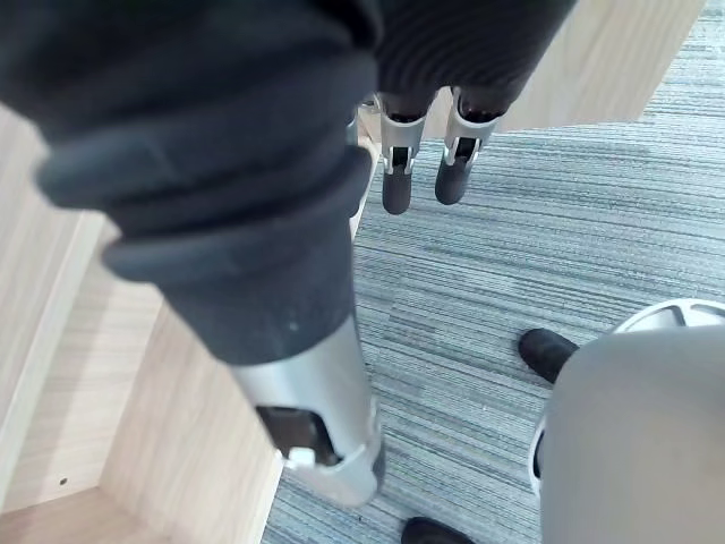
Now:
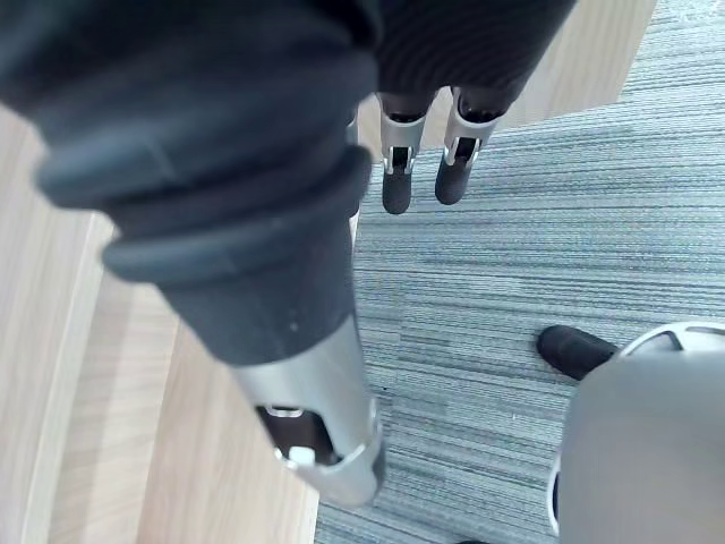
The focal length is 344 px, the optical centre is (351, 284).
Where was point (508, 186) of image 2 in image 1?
[518, 187]
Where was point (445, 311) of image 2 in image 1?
[437, 299]
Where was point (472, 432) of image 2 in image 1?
[443, 417]
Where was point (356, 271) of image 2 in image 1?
[356, 248]
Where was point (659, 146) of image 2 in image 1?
[671, 171]
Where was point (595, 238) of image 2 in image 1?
[593, 251]
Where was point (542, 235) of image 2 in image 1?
[543, 240]
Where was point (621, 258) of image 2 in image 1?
[614, 274]
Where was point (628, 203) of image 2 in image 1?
[630, 222]
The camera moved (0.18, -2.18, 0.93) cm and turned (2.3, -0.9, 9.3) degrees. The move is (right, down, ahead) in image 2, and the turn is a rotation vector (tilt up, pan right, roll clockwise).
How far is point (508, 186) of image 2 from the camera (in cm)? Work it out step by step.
Same point in image 1: (518, 187)
Lens distortion: small
Corrected for the turn = (518, 187) rotated by (-2.3, 0.9, -9.3) degrees = (506, 175)
Disparity in y = 175 - 186 = -11 px
Pixels from centre = 175 - 284 = -109 px
Depth = (focal length * move down - pixels from centre * move ahead) / disparity = (344 * (-2.18) - (-109) * 0.93) / (-11) = (-749.92 - (-101.37)) / (-11) = -648.55 / (-11) = 59.0 cm
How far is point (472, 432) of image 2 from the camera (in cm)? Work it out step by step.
Same point in image 1: (443, 417)
Lens distortion: small
Corrected for the turn = (443, 417) rotated by (-2.3, 0.9, -9.3) degrees = (472, 416)
Disparity in y = 416 - 432 = -16 px
Pixels from centre = 416 - 284 = 132 px
Depth = (focal length * move down - pixels from centre * move ahead) / disparity = (344 * (-2.18) - 132 * 0.93) / (-16) = (-749.92 - 122.76) / (-16) = -872.68 / (-16) = 54.5 cm
